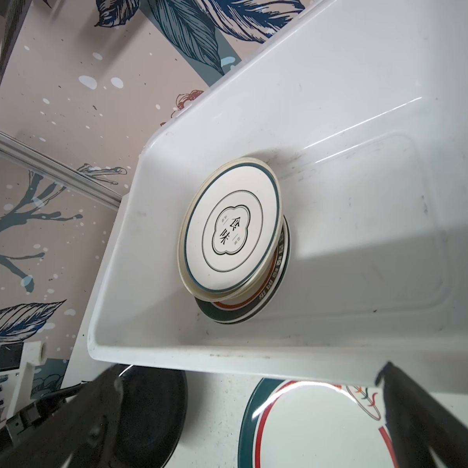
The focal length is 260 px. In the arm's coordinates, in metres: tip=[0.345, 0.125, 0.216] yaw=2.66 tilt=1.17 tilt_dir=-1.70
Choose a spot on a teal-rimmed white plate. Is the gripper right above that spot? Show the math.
Teal-rimmed white plate: at (317, 425)
Where the gripper would land: (322, 387)
Offset right in the image ~ -0.076 m
Offset up in the image ~ -0.021 m
Image right, in the arm's axes = (cos(yaw), sin(yaw)) = (cos(2.66), sin(2.66)) = (-0.886, 0.463)
Image up, in the arm's axes = (-sin(yaw), cos(yaw)) = (-0.463, -0.886)
Move = offset right * image right + offset up * image up = -0.076 * (-0.886, 0.463) + (-0.021) * (-0.463, -0.886) = (0.077, -0.017) m
New position = tip + move = (0.345, 0.125) + (0.077, -0.017) = (0.422, 0.108) m
Length of the move = sqrt(0.077**2 + (-0.017)**2) = 0.079 m
Lined up (within 0.02 m)? 0.079 >= 0.02, so no
